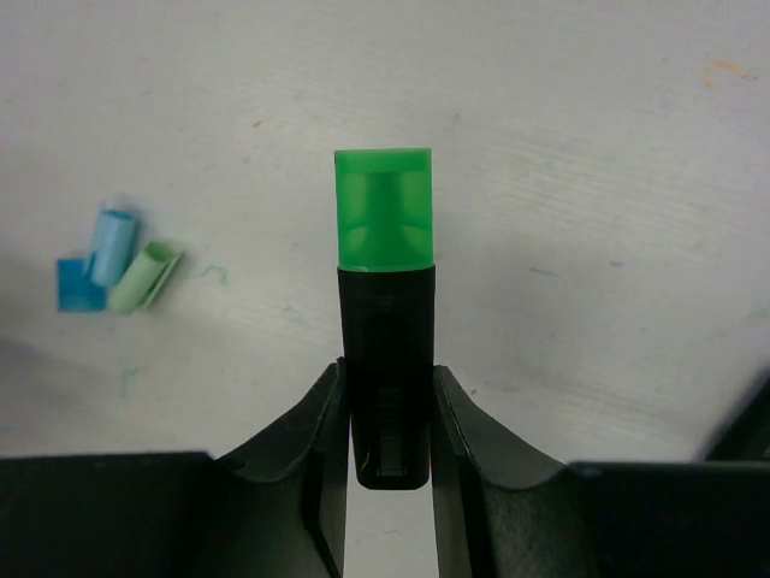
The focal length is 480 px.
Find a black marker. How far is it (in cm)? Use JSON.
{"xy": [383, 186], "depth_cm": 12.0}
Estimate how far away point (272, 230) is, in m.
0.245
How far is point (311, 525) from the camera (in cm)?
6.6
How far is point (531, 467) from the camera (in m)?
0.072
